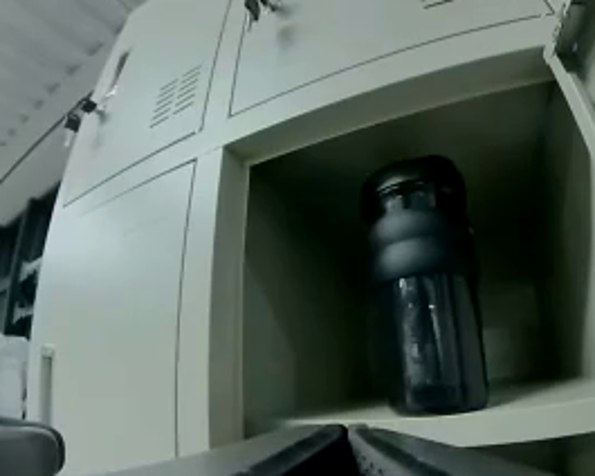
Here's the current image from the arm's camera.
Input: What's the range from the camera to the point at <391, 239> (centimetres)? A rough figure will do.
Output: 25
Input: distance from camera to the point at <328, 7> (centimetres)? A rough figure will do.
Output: 28
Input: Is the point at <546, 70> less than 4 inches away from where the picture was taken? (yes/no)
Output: no
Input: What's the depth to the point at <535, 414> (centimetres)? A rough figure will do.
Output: 16
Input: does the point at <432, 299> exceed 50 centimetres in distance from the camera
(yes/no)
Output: no
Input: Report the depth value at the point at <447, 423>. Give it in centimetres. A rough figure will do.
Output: 18
